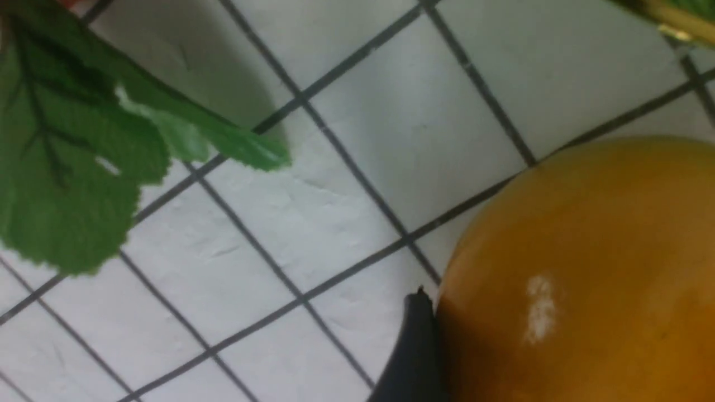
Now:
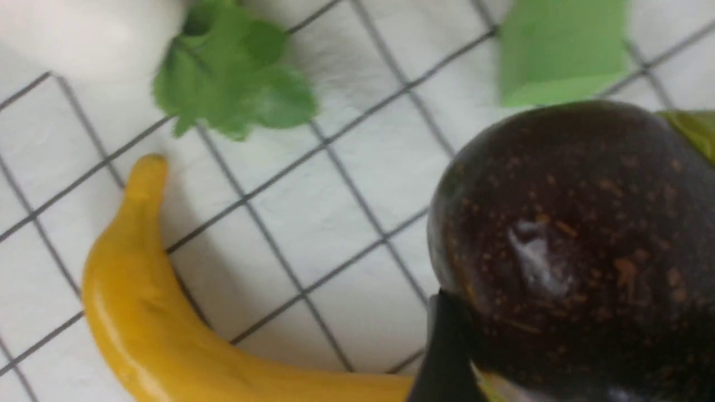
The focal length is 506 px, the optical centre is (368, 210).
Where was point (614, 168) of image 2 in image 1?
moved
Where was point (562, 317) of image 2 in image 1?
moved
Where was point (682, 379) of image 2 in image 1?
on the gripper
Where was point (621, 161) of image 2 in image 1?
moved
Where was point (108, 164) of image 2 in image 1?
out of view
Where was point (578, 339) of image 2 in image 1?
moved
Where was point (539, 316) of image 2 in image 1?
moved
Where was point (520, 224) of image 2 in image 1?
moved
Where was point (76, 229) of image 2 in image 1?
out of view
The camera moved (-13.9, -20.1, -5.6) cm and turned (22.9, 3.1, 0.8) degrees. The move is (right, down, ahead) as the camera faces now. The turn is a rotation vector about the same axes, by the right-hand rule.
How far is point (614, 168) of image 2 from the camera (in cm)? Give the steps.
Match in image 1: it moved, so can't triangulate
Estimated depth ≈ 8.8 cm
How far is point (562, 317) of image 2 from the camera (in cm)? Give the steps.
Match in image 1: it moved, so can't triangulate
Estimated depth ≈ 8.6 cm
